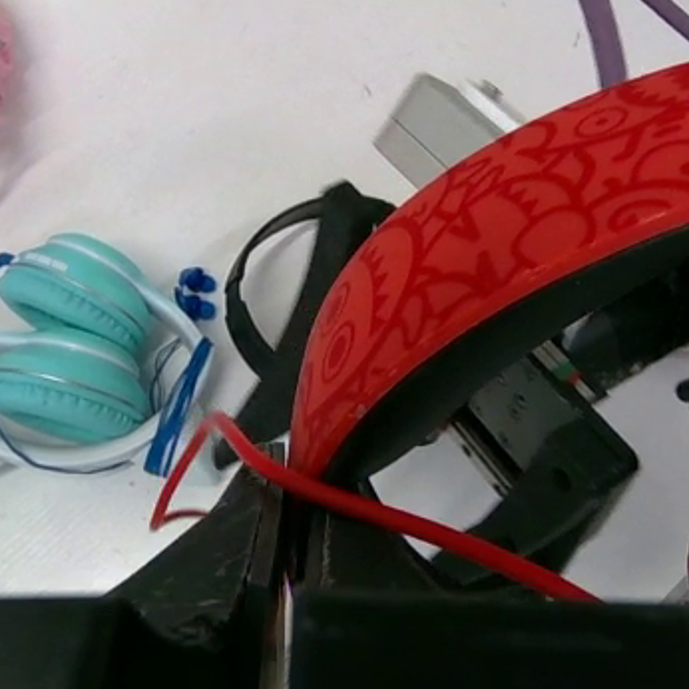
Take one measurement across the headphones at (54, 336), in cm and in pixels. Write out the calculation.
Real size ~ 13.2 cm
Endpoints: (48, 240), (64, 471)
Size in pixels = sqrt((64 - 48)**2 + (471 - 240)**2) = 232 px
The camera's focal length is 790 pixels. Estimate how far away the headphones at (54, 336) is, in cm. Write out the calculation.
Depth = focal length * real size / size in pixels = 790 * 13.2 / 232 = 44.9 cm
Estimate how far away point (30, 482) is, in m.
0.48
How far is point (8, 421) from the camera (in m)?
0.43
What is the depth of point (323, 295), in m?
0.28
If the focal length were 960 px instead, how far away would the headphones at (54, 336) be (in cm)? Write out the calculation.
Depth = focal length * real size / size in pixels = 960 * 13.2 / 232 = 54.6 cm
